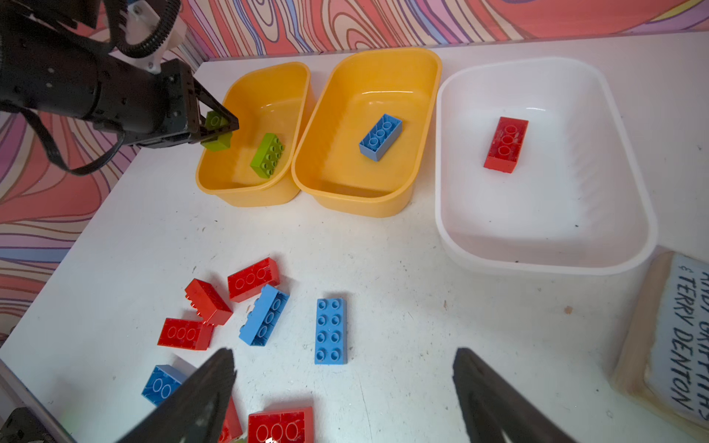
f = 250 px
The nearer to the camera, of pixel <172, 285> and the white tub at <633, 215>, is the white tub at <633, 215>.
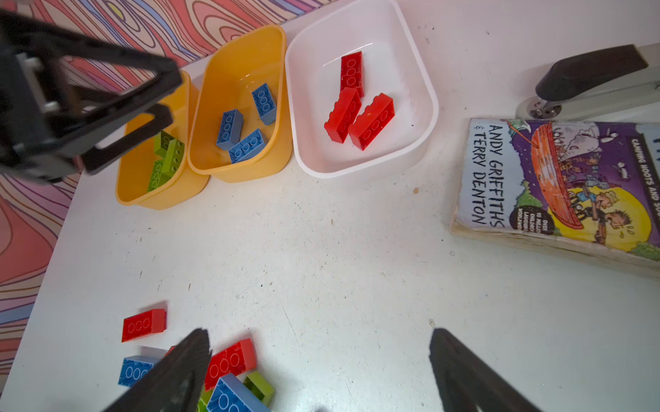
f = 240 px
The nearer to the camera, of the stapler at <594, 77> and pixel <233, 263>, is the stapler at <594, 77>.
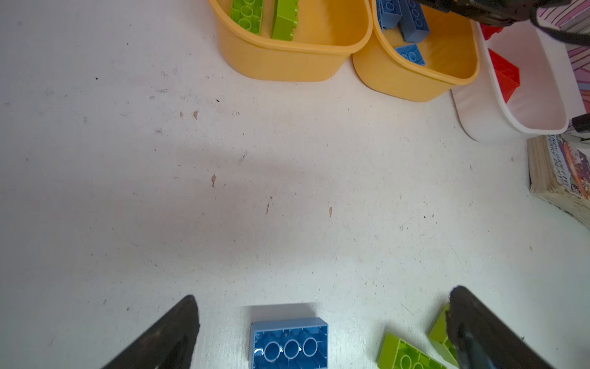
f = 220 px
The nearer to the camera, of the blue brick at <289, 347> and pixel <284, 109>, is the blue brick at <289, 347>.
